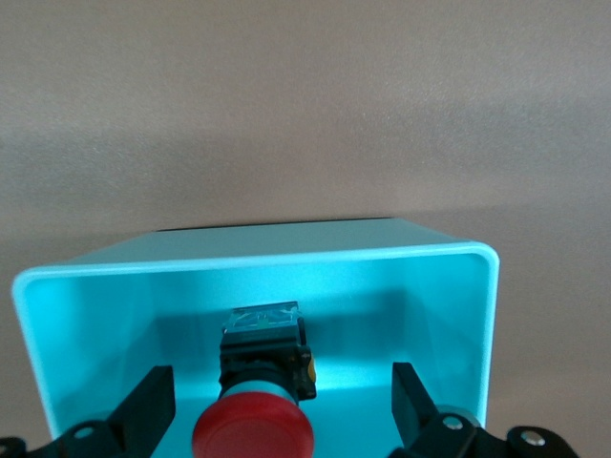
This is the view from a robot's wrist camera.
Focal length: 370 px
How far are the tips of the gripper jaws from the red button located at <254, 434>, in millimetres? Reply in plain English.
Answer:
57mm, roughly.
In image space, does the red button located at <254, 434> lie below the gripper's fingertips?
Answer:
Yes.
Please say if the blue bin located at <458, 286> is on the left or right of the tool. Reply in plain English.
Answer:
Right.
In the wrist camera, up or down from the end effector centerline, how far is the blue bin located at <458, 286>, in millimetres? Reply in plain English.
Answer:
46mm up relative to the gripper axis.
